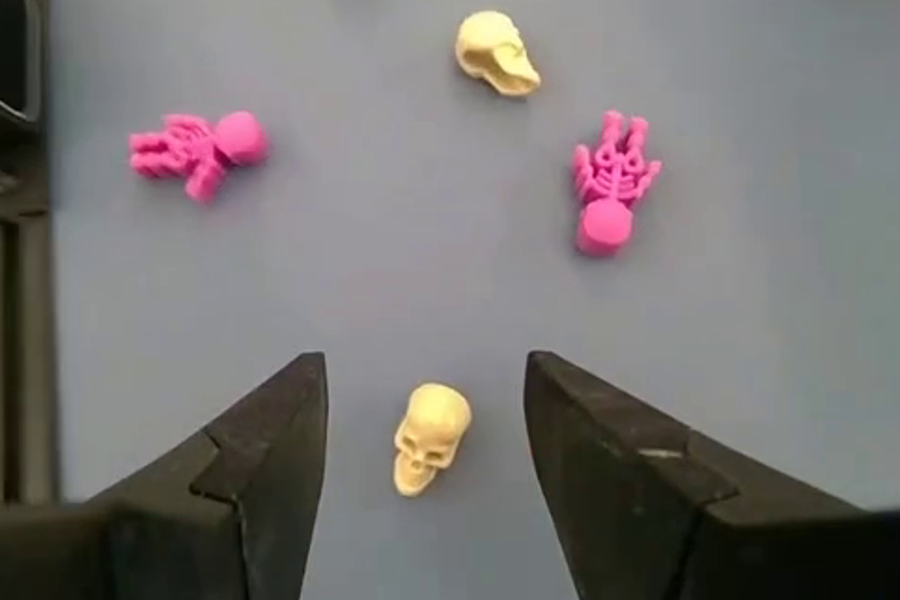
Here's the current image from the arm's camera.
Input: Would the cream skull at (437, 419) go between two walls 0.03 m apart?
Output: yes
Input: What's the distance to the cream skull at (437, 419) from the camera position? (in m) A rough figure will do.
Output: 0.13 m
